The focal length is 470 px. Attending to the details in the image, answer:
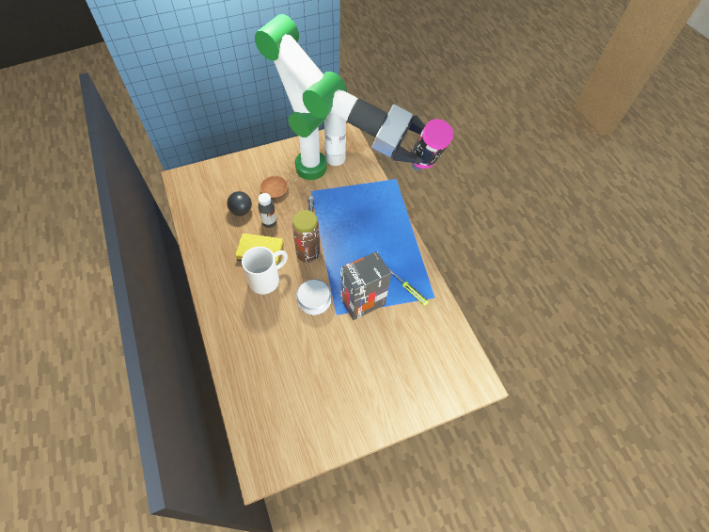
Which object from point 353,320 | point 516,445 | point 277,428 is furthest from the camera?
point 516,445

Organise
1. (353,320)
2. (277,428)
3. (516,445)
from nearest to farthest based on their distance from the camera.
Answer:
(277,428) → (353,320) → (516,445)

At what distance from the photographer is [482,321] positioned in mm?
2162

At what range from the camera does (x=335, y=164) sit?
4.596ft

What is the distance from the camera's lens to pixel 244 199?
1257mm

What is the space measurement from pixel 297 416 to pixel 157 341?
0.340 m

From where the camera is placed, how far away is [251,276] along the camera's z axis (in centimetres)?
110.8

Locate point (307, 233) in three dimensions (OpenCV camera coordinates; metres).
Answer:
(-0.113, -0.076, 1.119)

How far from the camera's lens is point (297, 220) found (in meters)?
1.115

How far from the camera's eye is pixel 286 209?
131.8 centimetres

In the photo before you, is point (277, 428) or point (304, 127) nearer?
point (277, 428)

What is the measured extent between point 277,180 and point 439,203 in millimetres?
1328

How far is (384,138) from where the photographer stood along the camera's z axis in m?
1.029

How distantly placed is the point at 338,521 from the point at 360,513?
8.4cm

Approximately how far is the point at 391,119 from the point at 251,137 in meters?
0.734

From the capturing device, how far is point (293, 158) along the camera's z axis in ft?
4.643

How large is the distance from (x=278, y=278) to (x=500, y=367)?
1.256 meters

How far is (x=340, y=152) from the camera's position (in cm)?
136.4

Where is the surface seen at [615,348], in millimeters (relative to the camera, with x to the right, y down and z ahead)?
(1156, 366, 2115)

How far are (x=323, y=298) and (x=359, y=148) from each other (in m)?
0.540

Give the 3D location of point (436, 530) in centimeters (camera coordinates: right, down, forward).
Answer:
(29.9, 96.5, 172.7)
